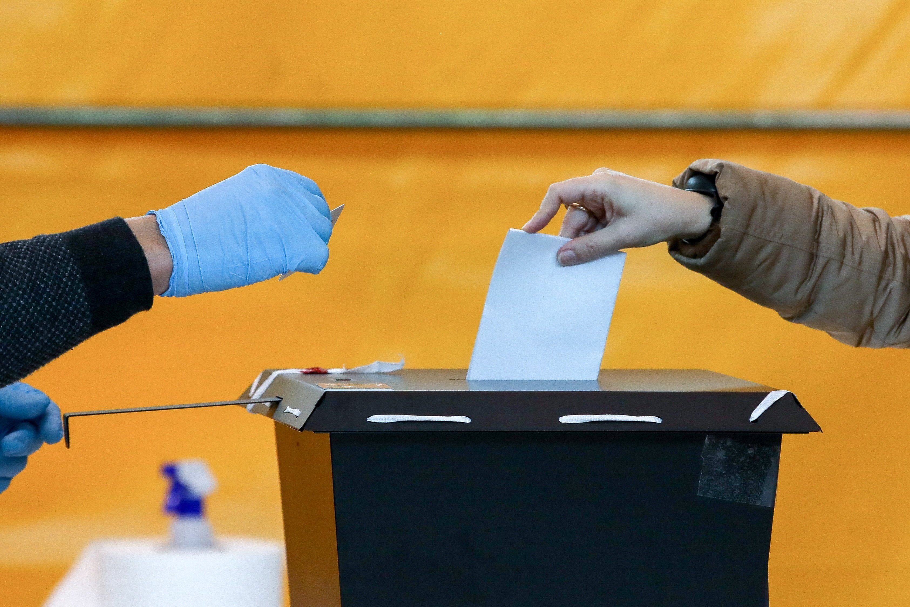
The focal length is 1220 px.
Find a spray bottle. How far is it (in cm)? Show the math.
Location: (188, 503)
Endpoints: (186, 459), (192, 549)
Size in the image = √((192 − 186)² + (549 − 459)²) = 90 px
Physical size ≈ 10.7 cm
Distance from the camera = focal length × physical size / size in the image = 1220 × 10.7 / 90 = 145.0 cm
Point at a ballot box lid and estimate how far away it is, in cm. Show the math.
Location: (529, 400)
Endpoints: (256, 405), (815, 423)
Size in the image = √((815 − 256)² + (423 − 405)²) = 559 px
Physical size ≈ 43.3 cm
Distance from the camera = focal length × physical size / size in the image = 1220 × 43.3 / 559 = 94.5 cm
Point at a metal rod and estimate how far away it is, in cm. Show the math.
Location: (154, 409)
Endpoints: (63, 421), (279, 398)
Size in the image = √((279 − 63)² + (421 − 398)²) = 217 px
Physical size ≈ 16.8 cm
Distance from the camera = focal length × physical size / size in the image = 1220 × 16.8 / 217 = 94.5 cm
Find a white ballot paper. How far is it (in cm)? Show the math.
Location: (544, 313)
Endpoints: (495, 379), (613, 253)
Size in the image = √((613 − 495)² + (379 − 253)²) = 173 px
Physical size ≈ 14.5 cm
Distance from the camera = focal length × physical size / size in the image = 1220 × 14.5 / 173 = 102.3 cm
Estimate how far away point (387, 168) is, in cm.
152.8
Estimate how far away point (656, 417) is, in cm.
94.5
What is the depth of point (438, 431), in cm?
92.9
